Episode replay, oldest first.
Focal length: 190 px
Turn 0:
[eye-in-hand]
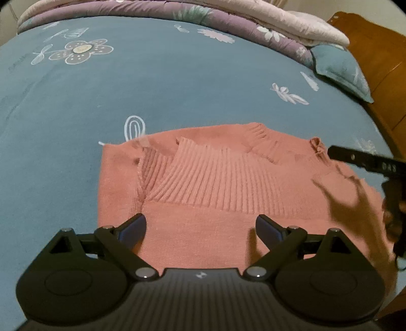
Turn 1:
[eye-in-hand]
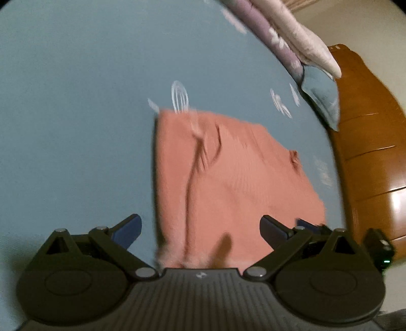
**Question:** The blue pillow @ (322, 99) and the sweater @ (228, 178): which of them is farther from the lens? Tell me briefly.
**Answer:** Farther: the blue pillow

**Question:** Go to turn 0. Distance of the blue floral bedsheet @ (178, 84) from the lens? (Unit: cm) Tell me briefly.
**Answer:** Somewhere near 29.6cm.

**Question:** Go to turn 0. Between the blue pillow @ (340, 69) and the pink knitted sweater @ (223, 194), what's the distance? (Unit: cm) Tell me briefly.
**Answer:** approx 91.2cm

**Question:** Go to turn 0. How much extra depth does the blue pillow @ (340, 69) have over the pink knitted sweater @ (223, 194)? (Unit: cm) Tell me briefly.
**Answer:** About 42.4cm further away.

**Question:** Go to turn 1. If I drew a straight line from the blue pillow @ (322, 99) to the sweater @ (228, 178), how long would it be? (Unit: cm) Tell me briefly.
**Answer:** Estimated: 94.9cm.

